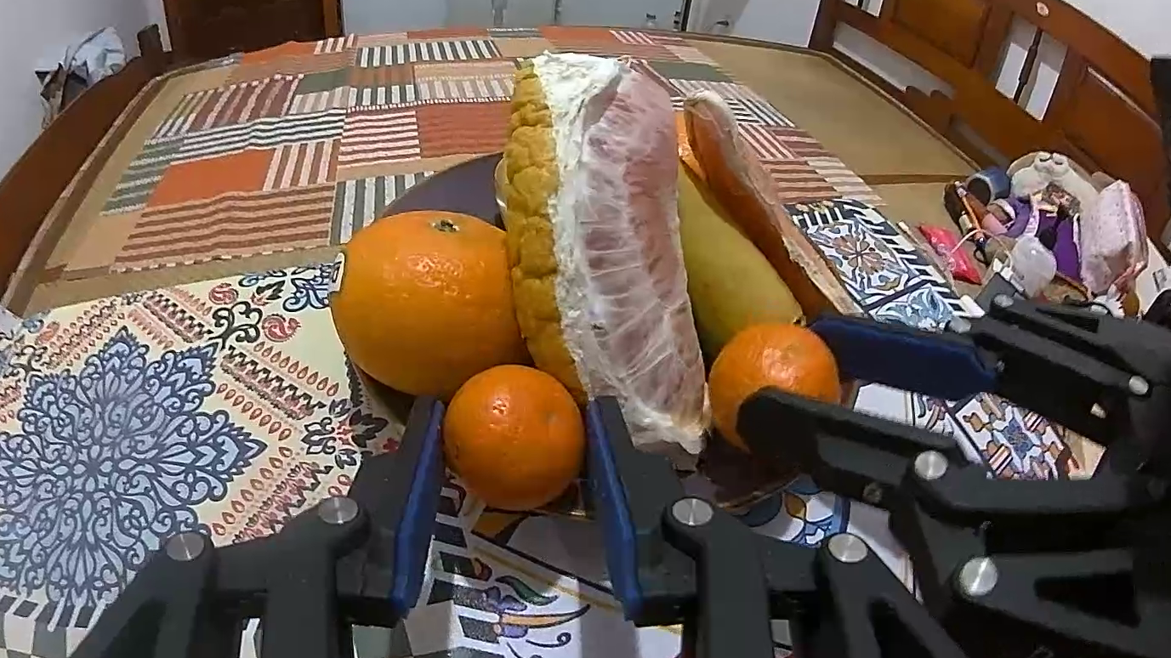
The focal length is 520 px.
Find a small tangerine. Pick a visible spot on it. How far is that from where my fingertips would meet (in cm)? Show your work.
Where the fingertips would meet: at (521, 416), depth ≈ 13.1 cm
Small tangerine: at (513, 436), depth ≈ 10.7 cm
Ahead = object depth − fingertip depth = 10.7 − 13.1 = -2.4 cm
Right of the fingertips ≈ -0.2 cm
Down from the fingertips ≈ -0.2 cm
Straight-line distance = √(ahead² + right² + down²) = √((-2.4)² + (-0.2)² + (-0.2)²) = 2.4 cm
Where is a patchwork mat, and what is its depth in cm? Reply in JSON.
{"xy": [249, 175], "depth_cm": 62.2}
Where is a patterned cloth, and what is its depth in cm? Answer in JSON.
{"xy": [97, 430], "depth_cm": 14.9}
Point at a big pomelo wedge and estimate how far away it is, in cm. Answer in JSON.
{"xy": [605, 258], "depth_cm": 12.3}
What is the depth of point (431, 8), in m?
1.80
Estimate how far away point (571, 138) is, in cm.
12.6
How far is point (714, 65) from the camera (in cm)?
107.0
